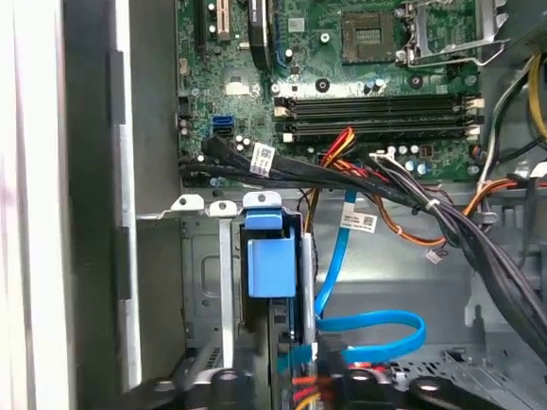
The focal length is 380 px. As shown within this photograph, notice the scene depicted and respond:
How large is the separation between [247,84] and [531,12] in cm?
20.2

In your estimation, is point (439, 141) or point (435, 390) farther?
point (439, 141)

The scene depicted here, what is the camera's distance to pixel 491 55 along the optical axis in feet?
0.948

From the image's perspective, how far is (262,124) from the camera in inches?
12.10

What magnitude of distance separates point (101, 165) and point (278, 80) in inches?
7.56

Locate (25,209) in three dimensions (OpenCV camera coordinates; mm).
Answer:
(-229, 4, 336)

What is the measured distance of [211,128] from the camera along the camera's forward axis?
309 millimetres

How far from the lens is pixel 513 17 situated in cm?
26.8

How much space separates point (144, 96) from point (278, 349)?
16.2cm

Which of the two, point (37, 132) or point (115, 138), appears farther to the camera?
point (37, 132)

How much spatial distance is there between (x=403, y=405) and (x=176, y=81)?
27.9 centimetres

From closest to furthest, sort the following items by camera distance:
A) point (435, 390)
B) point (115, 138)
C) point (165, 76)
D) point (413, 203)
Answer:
point (435, 390), point (115, 138), point (413, 203), point (165, 76)

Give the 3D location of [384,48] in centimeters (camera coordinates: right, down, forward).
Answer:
(9.0, -12.6, 30.4)

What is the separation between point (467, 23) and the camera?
0.991ft

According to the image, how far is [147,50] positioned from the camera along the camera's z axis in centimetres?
23.2

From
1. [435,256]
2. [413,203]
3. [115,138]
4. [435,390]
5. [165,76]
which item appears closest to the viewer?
[435,390]

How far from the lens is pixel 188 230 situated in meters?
0.325

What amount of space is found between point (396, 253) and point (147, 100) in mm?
231

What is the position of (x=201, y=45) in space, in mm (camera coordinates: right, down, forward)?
(-59, -130, 304)

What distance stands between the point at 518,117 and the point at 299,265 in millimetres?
246

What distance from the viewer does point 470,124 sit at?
0.287 metres

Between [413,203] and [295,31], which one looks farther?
[295,31]

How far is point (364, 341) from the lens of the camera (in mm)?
324
